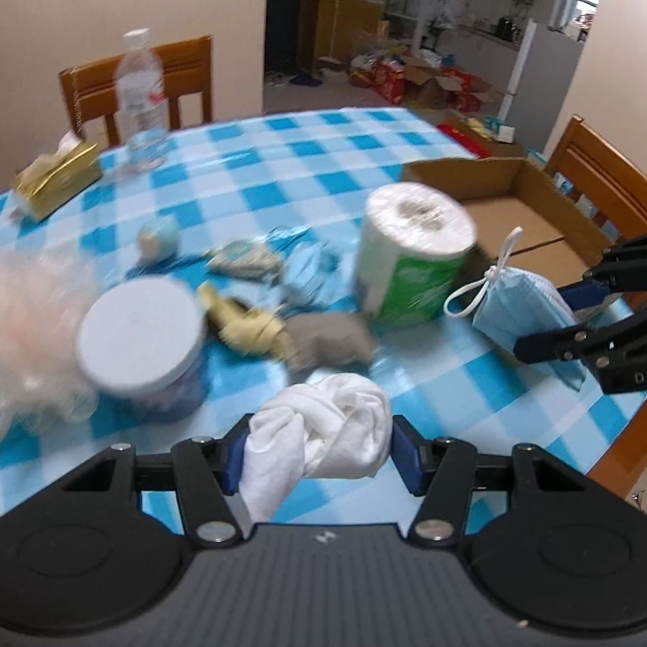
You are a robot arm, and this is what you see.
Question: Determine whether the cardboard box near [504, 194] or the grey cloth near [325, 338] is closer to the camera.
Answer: grey cloth

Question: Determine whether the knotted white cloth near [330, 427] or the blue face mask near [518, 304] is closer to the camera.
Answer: knotted white cloth

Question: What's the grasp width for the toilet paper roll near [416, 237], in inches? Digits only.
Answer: 3.5

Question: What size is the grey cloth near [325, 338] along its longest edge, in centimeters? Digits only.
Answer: 6.8

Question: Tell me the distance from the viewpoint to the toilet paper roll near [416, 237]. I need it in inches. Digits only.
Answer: 11.3

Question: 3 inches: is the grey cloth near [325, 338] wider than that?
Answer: Nope.

